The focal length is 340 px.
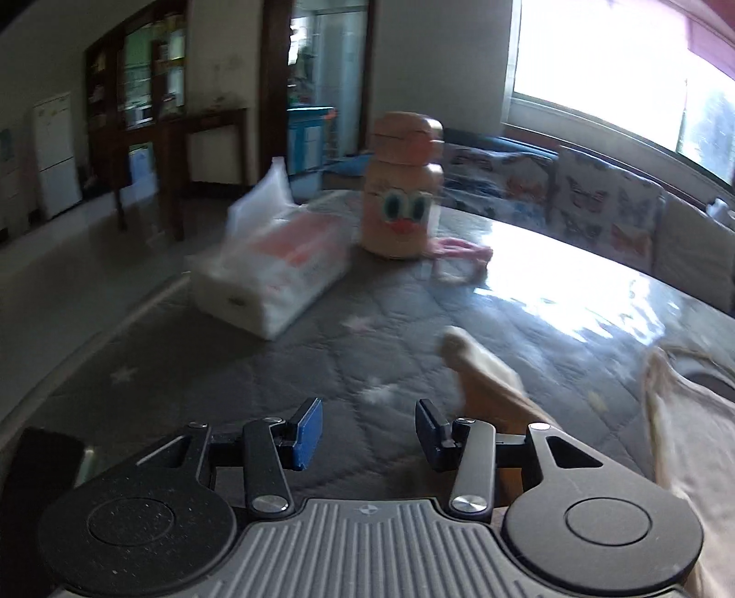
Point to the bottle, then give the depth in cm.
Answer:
(401, 189), 31.4 cm

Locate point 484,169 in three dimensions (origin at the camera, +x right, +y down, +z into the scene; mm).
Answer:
(552, -754, 1485)

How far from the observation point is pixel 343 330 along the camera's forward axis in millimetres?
266

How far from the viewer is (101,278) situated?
158.6 cm

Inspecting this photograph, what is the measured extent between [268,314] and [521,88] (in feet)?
8.79

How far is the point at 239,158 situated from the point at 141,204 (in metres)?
1.26

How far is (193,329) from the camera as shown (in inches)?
9.94

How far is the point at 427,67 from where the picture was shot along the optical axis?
4.926 ft

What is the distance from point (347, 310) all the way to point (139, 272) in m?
1.93

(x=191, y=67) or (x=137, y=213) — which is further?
(x=137, y=213)

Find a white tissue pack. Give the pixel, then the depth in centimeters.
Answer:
(271, 272), 22.7 centimeters

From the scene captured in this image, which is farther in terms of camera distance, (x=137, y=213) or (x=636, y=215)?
(x=137, y=213)

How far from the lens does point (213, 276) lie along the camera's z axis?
0.23 meters

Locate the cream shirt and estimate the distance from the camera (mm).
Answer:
[486,377], 171 mm

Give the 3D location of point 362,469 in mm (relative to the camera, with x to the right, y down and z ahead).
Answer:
(-5, 79, 174)

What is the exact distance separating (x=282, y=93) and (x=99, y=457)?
2.63 m

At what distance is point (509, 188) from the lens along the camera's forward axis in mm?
1465

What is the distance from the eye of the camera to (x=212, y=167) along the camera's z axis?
239.4cm

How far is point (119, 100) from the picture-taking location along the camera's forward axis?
2.46 metres

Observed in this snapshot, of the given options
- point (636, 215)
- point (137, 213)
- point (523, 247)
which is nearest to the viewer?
point (523, 247)
